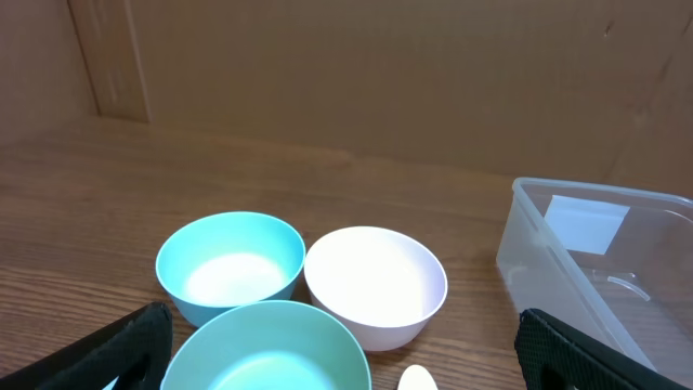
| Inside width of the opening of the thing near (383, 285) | 0.12 meters |
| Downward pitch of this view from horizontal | 30 deg |
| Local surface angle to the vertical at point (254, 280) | 89 deg |
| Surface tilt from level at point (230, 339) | 72 deg |
